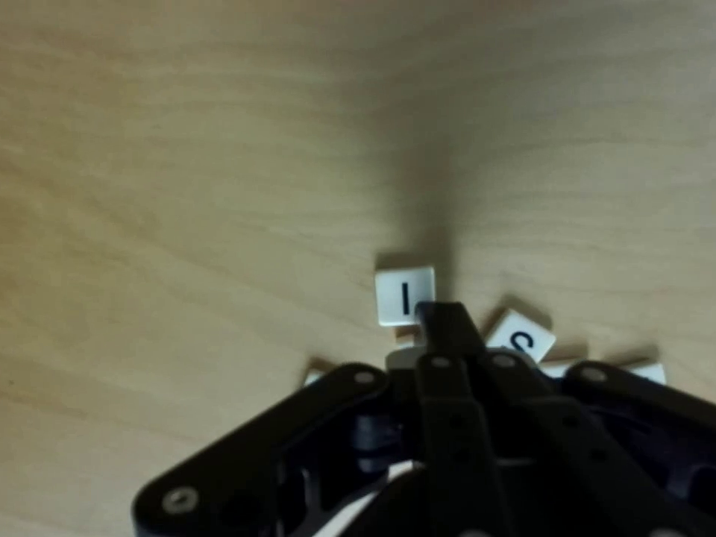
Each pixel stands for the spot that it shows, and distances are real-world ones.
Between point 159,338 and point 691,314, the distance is 17 centimeters.
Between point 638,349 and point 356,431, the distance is 11 centimeters.
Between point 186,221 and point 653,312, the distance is 15 centimeters.
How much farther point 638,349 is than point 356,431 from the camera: 6 centimeters.
